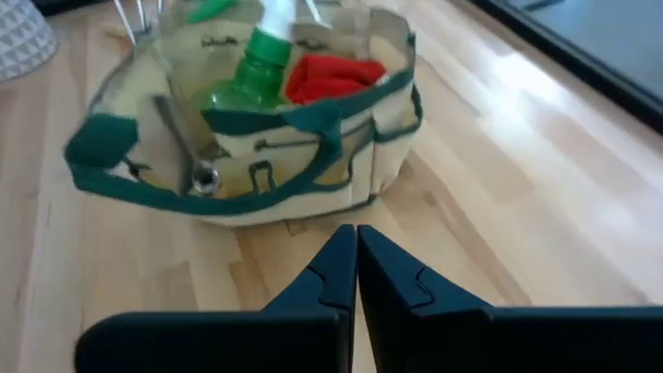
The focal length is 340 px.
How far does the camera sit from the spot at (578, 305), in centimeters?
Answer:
Close to 23.8 cm.
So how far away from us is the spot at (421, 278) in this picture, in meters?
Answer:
Estimated at 0.069 m.
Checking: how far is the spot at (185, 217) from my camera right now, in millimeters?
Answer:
Its depth is about 310 mm.
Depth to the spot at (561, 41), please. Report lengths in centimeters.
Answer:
Depth: 38.7 cm.
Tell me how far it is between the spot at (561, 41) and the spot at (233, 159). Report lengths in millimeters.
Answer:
About 406 mm, straight-line.
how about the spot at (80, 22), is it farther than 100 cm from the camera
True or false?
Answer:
False
